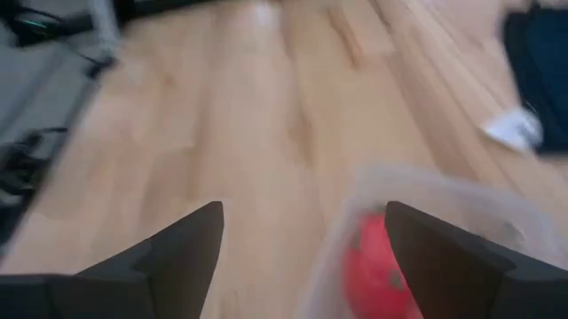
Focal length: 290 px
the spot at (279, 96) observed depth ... 37 cm
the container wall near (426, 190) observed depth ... 25 cm
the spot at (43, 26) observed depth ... 63 cm
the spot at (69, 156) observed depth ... 38 cm
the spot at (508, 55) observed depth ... 33 cm
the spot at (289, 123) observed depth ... 33 cm
